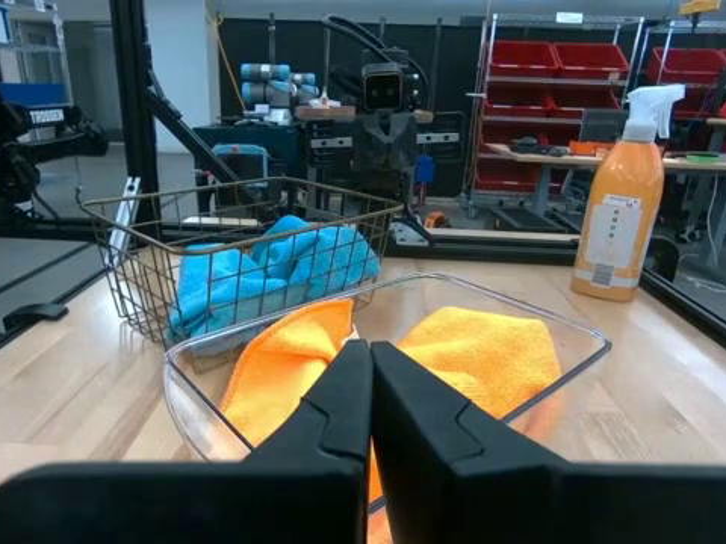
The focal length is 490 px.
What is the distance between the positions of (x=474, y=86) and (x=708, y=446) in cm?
403.9

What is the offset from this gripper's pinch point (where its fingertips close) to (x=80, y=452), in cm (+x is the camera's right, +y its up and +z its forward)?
(-19.7, -10.6, 21.2)

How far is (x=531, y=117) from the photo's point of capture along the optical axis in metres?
3.787

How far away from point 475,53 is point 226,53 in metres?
1.969

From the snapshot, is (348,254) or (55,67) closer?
(348,254)

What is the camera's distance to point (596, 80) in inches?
149.60

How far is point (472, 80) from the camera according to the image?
13.161ft

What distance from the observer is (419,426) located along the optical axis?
0.227ft

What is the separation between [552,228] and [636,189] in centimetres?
175.9

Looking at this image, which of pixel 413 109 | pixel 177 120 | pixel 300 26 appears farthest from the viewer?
pixel 300 26

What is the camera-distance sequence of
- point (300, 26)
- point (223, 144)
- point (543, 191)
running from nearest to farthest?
point (223, 144)
point (543, 191)
point (300, 26)

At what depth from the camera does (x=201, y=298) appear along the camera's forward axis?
0.442 meters

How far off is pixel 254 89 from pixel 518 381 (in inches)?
109.14

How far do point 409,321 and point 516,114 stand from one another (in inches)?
145.82

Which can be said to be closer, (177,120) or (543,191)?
(177,120)

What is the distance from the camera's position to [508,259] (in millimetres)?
755

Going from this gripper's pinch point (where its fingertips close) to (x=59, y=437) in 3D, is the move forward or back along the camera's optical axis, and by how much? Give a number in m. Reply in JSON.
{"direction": "forward", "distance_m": 0.223}

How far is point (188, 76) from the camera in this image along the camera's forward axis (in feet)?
12.827

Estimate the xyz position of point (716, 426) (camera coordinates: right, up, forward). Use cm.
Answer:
(27.5, -12.2, 40.1)

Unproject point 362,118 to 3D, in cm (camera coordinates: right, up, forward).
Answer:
(-0.2, 17.4, 55.7)

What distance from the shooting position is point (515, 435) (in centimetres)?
6.8

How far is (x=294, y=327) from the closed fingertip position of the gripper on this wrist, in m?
0.198

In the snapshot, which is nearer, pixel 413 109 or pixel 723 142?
pixel 413 109

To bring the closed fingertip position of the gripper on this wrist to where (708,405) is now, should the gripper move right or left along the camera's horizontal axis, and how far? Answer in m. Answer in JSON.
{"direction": "right", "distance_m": 0.287}

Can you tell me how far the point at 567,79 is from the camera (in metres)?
3.808

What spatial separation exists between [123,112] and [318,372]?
1.926 feet

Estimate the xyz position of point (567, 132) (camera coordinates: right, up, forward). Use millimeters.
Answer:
(1527, 1050, 3789)
